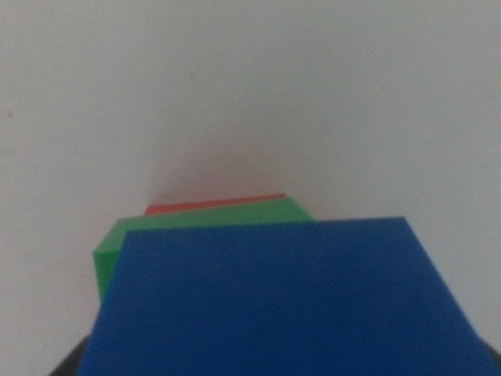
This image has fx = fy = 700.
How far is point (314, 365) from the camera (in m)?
0.094
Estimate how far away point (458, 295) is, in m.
0.260
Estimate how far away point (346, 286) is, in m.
0.118
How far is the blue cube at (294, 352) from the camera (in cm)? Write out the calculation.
True size ≈ 5.8 cm
Opposite edges: (86, 352), (487, 352)
Size in pixels = 487 - 86 = 401 px
Depth = focal length × true size / size in pixels = 700 × 5.8 / 401 = 10.1 cm
